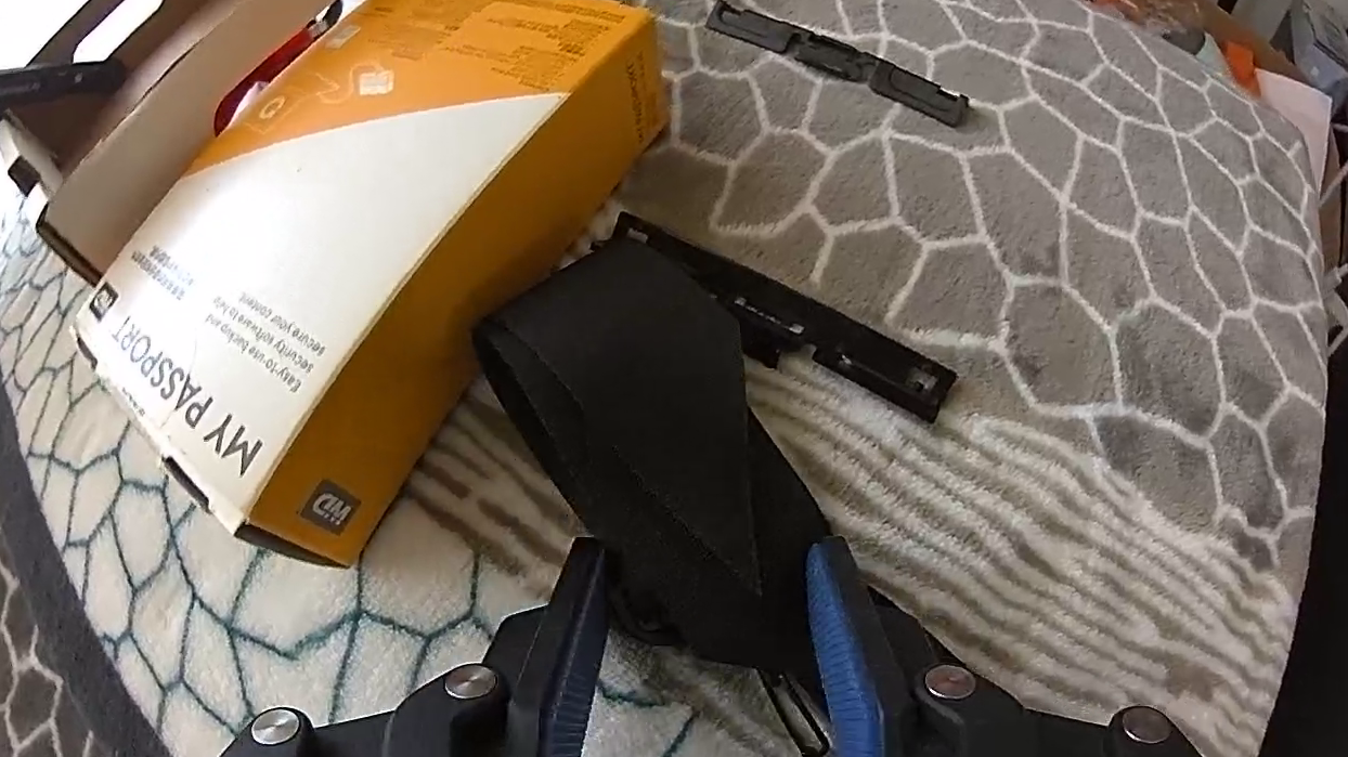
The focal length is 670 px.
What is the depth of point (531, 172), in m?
0.131
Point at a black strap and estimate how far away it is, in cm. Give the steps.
Location: (612, 362)
Edges: (565, 268), (798, 683)
Size in the image = √((798 − 565)² + (683 − 268)²) = 476 px
Physical size ≈ 9.1 cm
Depth = focal length × physical size / size in the image = 670 × 9.1 / 476 = 12.8 cm
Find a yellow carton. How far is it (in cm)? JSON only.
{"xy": [281, 327], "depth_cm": 10.7}
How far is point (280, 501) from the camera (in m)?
0.099
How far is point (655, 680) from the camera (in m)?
0.118
